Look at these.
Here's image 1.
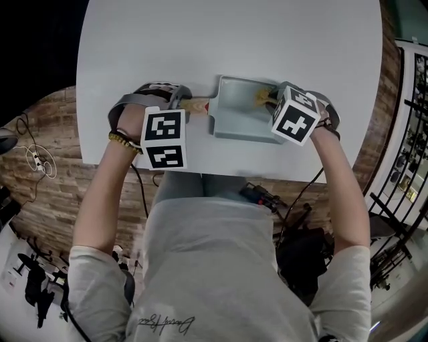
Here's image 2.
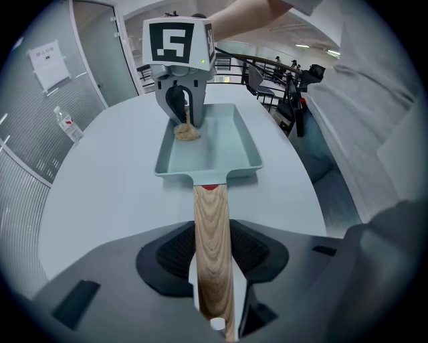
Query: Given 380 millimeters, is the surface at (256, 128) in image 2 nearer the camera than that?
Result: Yes
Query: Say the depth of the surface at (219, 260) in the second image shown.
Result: Depth: 78 millimeters.
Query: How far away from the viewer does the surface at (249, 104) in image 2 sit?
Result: The surface at (249, 104) in image 2 sits about 291 millimeters away.
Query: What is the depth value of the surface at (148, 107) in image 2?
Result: It's about 308 millimeters away.
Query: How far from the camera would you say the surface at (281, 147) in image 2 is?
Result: Maybe 195 millimeters.
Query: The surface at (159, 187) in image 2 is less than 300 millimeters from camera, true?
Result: Yes
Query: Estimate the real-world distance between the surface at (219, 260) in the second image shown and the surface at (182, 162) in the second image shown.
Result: About 157 millimeters.
